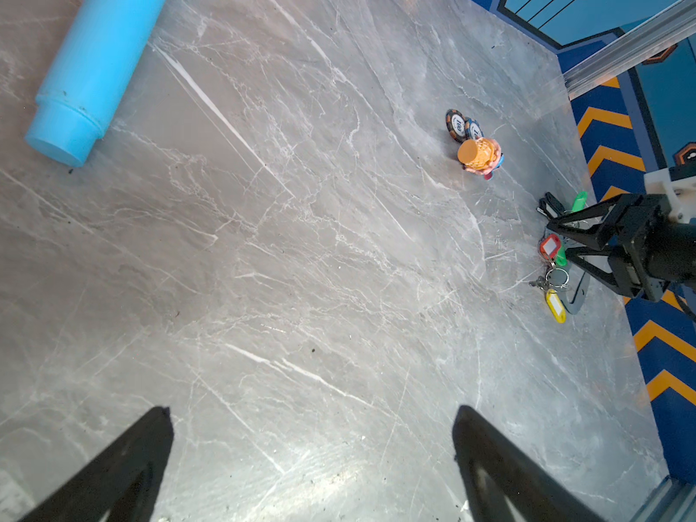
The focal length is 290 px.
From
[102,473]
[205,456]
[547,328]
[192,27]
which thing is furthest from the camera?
[547,328]

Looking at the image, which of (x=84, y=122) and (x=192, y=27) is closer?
(x=84, y=122)

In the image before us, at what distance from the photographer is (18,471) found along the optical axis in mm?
119

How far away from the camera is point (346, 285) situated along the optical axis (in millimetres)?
243

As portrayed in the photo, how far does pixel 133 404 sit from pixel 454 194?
0.342 m

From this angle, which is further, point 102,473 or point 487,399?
point 487,399

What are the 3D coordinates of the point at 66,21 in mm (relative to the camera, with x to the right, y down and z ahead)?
(-174, -139, 158)

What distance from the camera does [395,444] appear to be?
0.798 ft

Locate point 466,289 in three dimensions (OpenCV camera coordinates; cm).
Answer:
(12.3, 2.8, 33.0)

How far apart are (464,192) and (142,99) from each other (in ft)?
1.074

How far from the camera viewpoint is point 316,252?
0.232 metres

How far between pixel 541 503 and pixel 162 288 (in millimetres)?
184

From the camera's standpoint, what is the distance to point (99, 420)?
0.457 ft

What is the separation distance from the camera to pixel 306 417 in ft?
0.669

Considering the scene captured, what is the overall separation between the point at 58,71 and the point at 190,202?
0.086 metres

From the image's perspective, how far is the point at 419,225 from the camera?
1.005 ft

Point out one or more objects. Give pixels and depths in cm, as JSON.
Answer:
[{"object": "long light-blue tube", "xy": [95, 77], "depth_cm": 13.8}]

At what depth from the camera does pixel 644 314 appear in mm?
628
